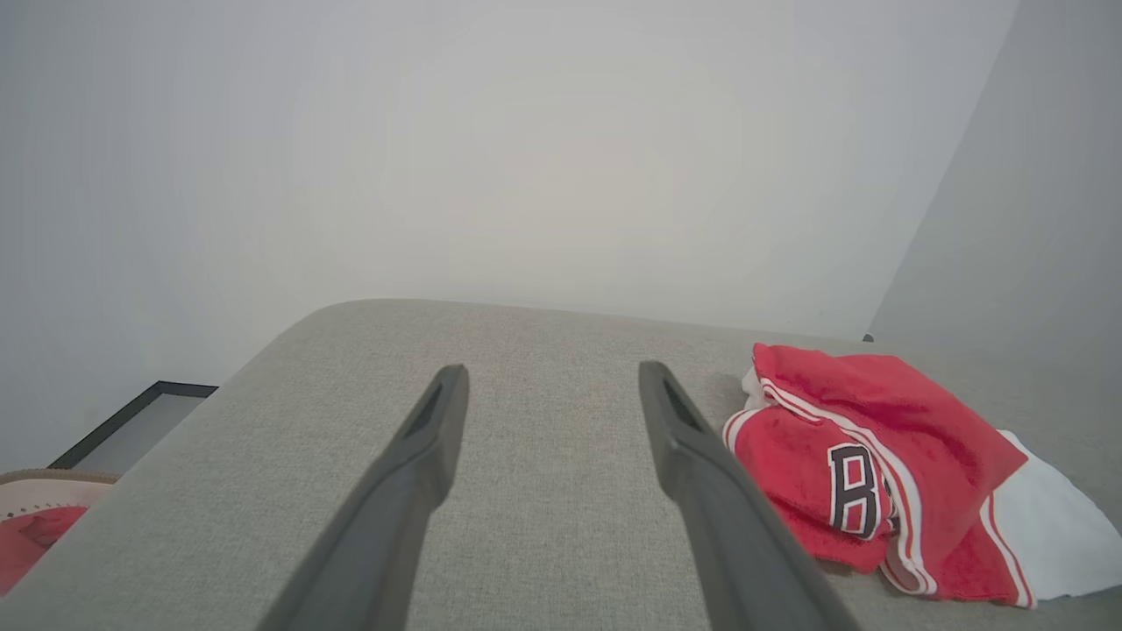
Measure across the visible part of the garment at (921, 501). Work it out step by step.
Real span ≈ 11.8 cm
Edge pixels: (889, 583), (962, 403)
Span in the image = sqrt((962 - 889)^2 + (583 - 403)^2) = 194 px
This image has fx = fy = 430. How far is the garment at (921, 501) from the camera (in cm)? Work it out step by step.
Distance = focal length * real span / span in the image = 430 * 11.8 / 194 = 26.2 cm
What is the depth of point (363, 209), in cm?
68.9
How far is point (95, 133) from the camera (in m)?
0.63
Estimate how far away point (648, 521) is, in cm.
27.8
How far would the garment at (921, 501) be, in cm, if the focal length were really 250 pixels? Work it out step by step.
Distance = focal length * real span / span in the image = 250 * 11.8 / 194 = 15.2 cm
